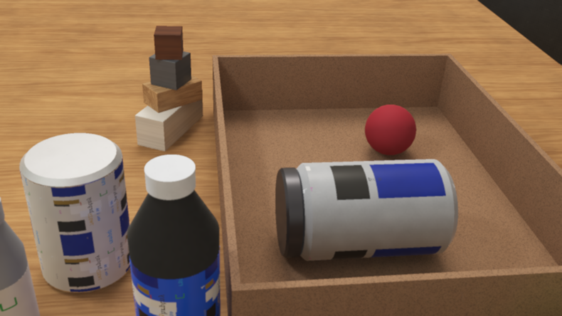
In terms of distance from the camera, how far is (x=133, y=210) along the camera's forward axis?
58.2 cm

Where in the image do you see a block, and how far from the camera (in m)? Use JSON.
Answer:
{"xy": [170, 71], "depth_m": 0.658}

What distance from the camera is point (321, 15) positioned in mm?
1106

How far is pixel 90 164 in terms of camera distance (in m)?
0.445

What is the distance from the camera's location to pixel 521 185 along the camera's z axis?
594mm

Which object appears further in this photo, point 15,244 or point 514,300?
point 514,300

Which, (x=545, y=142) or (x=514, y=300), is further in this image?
(x=545, y=142)

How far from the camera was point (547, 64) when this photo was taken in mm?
953

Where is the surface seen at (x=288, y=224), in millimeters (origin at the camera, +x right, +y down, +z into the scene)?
(6, 53, 479)

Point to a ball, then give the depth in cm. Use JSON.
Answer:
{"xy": [390, 130], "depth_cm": 65.0}

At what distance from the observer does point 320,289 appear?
1.309ft

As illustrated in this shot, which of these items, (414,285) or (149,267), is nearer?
(149,267)

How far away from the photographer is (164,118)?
66.3cm

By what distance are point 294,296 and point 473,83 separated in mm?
402

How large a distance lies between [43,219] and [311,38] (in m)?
0.649

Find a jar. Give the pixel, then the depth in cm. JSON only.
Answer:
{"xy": [365, 209], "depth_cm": 48.2}

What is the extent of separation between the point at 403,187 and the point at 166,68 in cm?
30.5

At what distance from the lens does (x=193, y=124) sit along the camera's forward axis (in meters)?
0.730

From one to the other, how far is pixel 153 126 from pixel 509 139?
0.376 meters

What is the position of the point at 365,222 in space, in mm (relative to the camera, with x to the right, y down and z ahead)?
(67, 51, 482)
